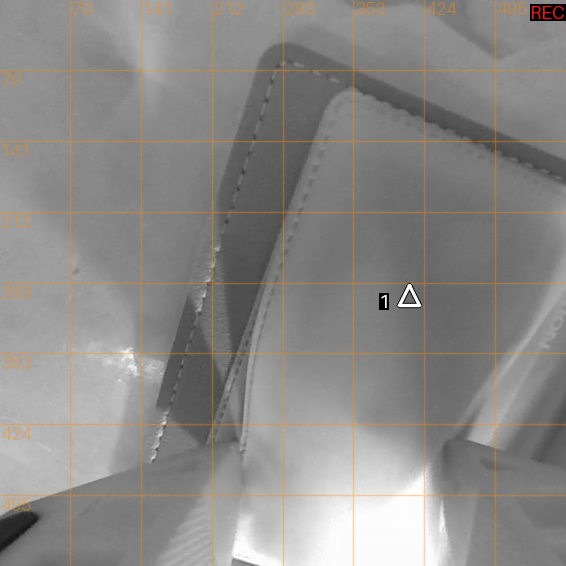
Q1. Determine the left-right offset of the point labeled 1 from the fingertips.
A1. That's 12 millimetres right.

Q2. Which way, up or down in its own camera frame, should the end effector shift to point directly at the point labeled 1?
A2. Up, as the camera sees it.

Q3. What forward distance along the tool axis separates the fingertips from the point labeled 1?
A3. Around 5 millimetres to go.

